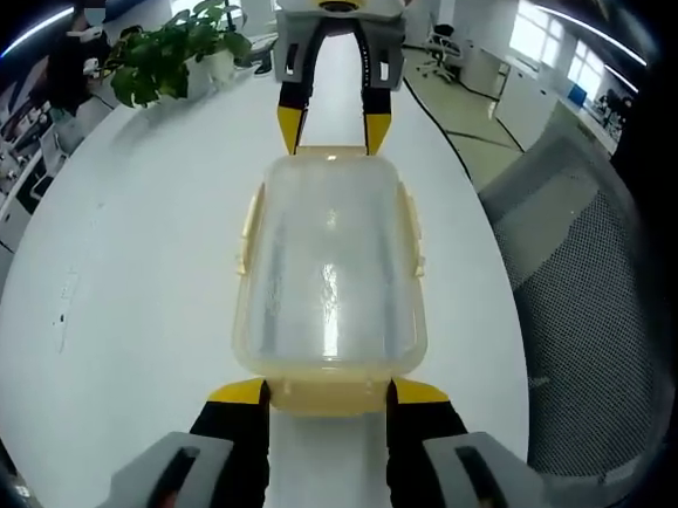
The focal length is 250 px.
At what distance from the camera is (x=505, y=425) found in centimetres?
14.7

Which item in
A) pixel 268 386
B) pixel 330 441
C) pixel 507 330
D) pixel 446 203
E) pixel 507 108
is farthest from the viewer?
pixel 507 108

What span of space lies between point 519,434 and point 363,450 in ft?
0.514

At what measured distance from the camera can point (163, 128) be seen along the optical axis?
0.402m

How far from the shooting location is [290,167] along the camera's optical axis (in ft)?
0.652

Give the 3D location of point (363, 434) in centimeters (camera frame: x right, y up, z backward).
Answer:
(1.9, -13.9, -15.4)

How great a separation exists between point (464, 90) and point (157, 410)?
13.384ft

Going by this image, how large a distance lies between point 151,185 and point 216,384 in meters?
0.319

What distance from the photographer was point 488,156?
5.845ft

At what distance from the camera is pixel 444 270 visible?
0.758ft

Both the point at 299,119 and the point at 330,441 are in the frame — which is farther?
the point at 299,119

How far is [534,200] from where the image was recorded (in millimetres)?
232

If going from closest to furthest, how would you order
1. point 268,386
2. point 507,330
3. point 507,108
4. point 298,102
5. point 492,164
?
point 268,386
point 298,102
point 507,330
point 492,164
point 507,108

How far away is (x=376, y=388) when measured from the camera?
0.104 m

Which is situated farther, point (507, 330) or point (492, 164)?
point (492, 164)

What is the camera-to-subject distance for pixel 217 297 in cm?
21.1

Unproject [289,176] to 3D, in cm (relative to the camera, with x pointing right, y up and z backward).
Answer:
(-4.1, 6.5, -19.8)

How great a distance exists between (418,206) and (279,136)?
0.768 feet

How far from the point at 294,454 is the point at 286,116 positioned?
0.891ft

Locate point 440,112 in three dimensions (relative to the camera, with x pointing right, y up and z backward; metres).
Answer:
(1.053, 1.481, -2.121)

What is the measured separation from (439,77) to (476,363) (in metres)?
4.144

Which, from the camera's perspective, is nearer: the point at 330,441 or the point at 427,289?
the point at 330,441

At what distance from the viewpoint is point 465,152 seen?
1764 millimetres
